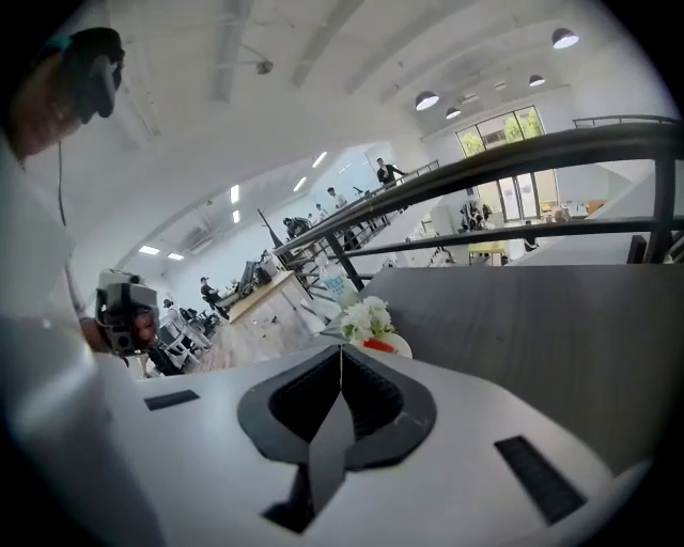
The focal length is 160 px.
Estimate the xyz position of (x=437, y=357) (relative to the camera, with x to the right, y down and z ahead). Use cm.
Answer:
(16.8, 15.4, 24.2)

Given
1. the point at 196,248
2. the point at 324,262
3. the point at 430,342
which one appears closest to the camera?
the point at 430,342

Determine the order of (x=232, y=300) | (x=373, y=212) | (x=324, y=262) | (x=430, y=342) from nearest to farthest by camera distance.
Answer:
(x=430, y=342) < (x=324, y=262) < (x=373, y=212) < (x=232, y=300)

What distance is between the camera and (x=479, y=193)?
4.50m

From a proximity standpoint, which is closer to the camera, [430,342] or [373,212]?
[430,342]

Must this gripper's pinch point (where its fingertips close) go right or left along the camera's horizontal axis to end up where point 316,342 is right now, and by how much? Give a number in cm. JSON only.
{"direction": "left", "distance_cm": 6.8}

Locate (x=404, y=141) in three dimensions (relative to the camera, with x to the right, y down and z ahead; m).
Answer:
(1.987, -4.098, 4.196)

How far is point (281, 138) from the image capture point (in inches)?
81.49

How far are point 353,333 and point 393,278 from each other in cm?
26.0

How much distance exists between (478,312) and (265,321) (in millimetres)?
3478

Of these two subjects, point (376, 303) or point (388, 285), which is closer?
point (376, 303)

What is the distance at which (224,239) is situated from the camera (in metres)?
5.63

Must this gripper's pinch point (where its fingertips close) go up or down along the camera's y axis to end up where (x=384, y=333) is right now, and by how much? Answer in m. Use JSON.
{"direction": "down", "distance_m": 0.086}

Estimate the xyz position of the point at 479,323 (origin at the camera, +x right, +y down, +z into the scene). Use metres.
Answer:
(0.254, 0.098, 0.241)

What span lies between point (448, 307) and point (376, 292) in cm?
23.9

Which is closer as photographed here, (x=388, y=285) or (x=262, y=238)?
(x=388, y=285)

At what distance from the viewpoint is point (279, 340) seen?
2222 millimetres

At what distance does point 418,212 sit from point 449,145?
3251 mm

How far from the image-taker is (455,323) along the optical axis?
0.899 feet

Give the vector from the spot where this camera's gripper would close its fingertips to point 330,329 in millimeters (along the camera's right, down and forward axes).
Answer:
(-26, 124, 358)

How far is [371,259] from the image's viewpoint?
299.8 cm

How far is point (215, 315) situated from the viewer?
5.22m

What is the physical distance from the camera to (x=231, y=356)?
2.57 metres

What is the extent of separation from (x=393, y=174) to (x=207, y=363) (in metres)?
6.66

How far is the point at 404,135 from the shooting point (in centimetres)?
379.7

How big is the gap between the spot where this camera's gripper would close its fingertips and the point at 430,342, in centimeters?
25.9

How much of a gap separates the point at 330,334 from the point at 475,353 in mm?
352
